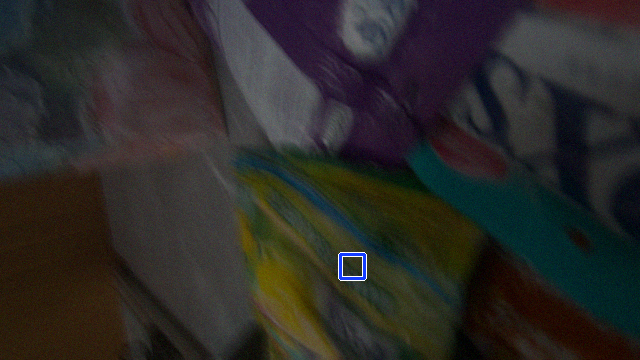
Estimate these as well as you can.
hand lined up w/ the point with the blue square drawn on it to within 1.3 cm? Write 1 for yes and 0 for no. 0
